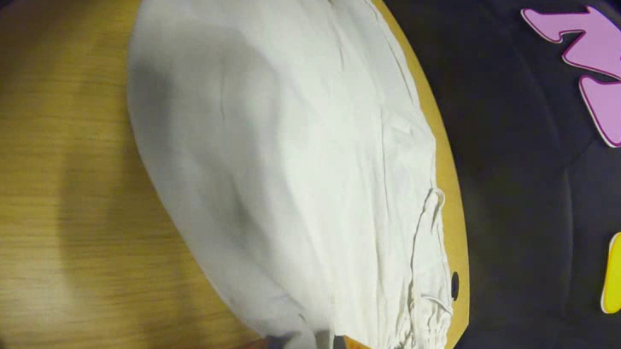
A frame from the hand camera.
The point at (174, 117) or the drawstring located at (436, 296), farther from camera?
Probably the drawstring located at (436, 296).

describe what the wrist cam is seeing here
A white piece of fabric, apparently a garment with a cord near one end, is spread over a wood-grain tabletop. Beyond the table edge there's a black surface with pink or purple shapes and a bit of yellow. Small parts of what is probably the gripper poke in at the bottom edge.

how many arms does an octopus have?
Eight

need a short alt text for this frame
White cloth laid on a wooden table beside a black surface with colourful shapes.

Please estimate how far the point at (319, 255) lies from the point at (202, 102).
Roughly 12.2 cm in a straight line.

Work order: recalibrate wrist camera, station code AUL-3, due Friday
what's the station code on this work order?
AUL-3

